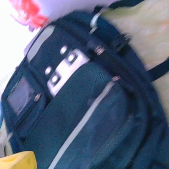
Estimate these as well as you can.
- the white patches near [68, 65] L/R: left
- tool tip to the white patches near [68, 65] along axis (mm): 257
